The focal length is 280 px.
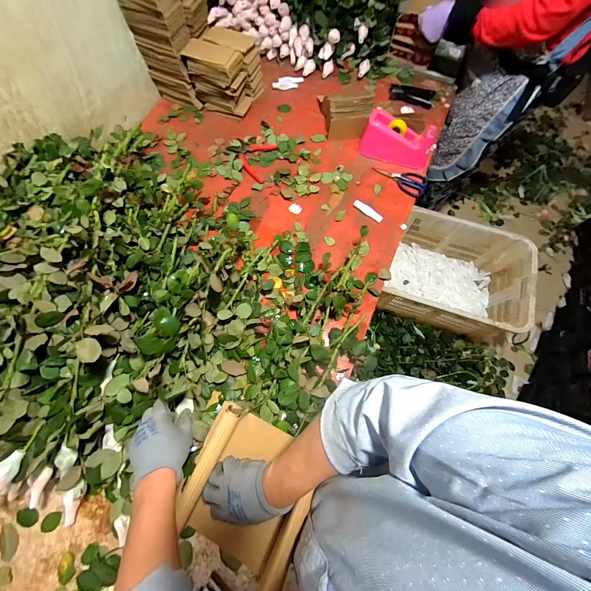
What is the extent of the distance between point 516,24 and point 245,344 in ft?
3.50

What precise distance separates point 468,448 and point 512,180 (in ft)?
7.93

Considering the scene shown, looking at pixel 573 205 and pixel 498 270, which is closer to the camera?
pixel 498 270

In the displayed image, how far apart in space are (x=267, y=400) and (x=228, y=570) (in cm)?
30.8

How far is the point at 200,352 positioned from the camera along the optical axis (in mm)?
582

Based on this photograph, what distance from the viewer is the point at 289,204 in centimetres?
80.0

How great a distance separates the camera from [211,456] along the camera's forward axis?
438 mm

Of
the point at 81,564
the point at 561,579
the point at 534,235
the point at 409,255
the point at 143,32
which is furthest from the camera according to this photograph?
the point at 534,235

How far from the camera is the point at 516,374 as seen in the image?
148.5 centimetres

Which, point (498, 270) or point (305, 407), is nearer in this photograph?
point (305, 407)

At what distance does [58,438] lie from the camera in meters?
0.48

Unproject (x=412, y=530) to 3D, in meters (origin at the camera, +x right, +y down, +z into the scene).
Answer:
(0.095, 0.190, 0.224)

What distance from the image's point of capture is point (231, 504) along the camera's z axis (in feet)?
1.44

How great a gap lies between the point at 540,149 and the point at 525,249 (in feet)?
4.02

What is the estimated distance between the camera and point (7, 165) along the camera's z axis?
0.65 metres

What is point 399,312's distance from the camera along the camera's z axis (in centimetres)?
145.2

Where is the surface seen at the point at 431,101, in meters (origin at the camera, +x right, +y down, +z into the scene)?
(0.473, -0.671, 0.958)

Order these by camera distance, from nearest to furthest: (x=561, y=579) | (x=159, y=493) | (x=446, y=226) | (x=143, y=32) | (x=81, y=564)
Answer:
(x=561, y=579), (x=159, y=493), (x=81, y=564), (x=143, y=32), (x=446, y=226)

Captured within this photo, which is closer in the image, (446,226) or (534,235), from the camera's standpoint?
(446,226)

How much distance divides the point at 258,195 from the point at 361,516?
0.77m

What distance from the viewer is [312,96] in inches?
38.19

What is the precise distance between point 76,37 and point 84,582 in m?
1.18

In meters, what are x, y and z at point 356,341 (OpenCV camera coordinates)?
(0.136, 0.103, 0.619)
